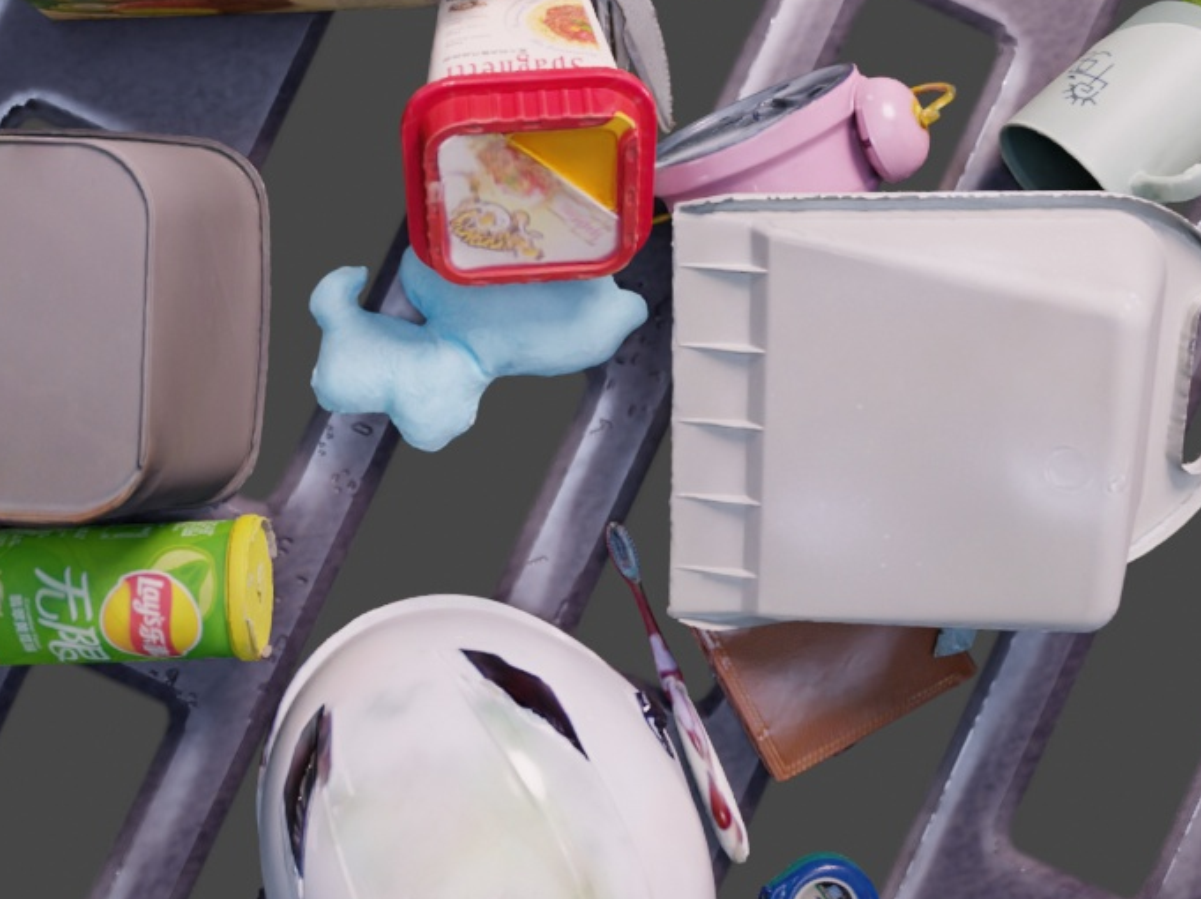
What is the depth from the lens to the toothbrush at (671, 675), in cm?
83.7
